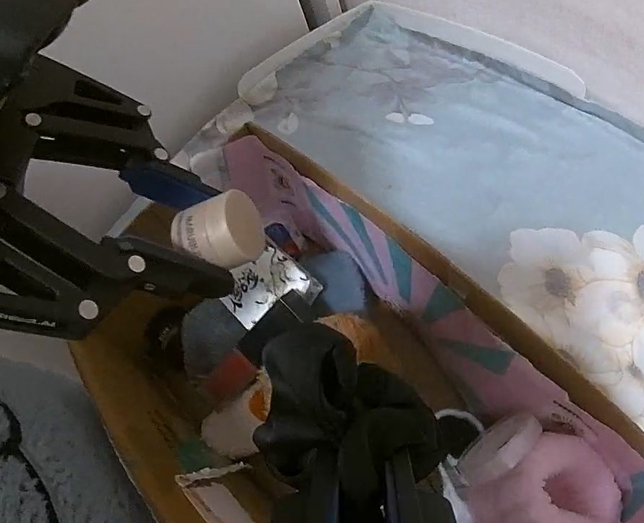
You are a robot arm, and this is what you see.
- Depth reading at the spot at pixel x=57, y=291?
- ~11.8 centimeters
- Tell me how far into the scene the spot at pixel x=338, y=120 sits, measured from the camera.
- ~39.7 centimeters
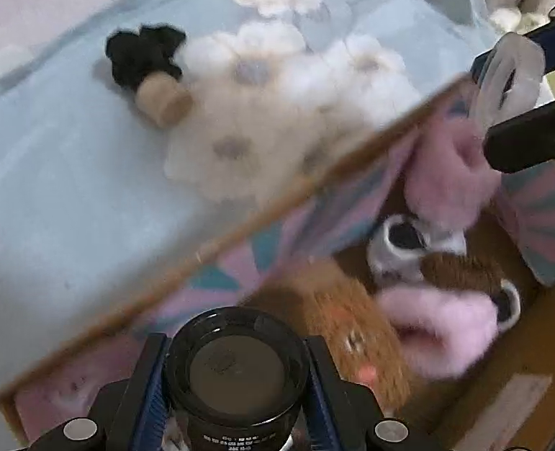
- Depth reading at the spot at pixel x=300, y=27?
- ~39.6 centimeters
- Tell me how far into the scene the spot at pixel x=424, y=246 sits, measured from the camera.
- ~27.0 centimeters
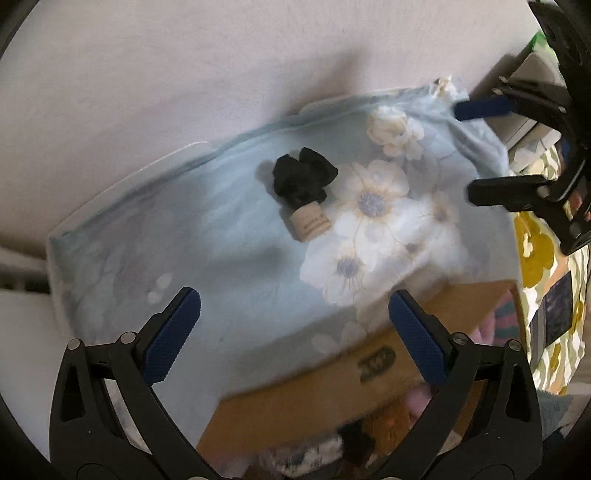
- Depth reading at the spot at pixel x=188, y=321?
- ~9.4 centimeters
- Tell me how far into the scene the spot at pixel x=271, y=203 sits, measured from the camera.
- ~24.2 centimeters
